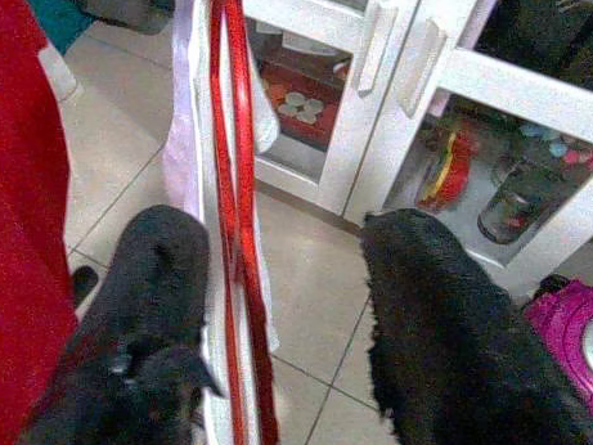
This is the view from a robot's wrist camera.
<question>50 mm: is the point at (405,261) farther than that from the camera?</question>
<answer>yes</answer>
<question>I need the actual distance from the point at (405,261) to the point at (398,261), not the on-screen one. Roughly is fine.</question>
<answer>2 mm</answer>
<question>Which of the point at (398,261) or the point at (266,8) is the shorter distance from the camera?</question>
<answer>The point at (398,261), it seems.</answer>
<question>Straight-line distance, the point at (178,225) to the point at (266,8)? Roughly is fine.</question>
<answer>Looks like 765 mm.</answer>
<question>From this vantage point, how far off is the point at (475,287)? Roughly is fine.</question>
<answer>About 75 mm.</answer>
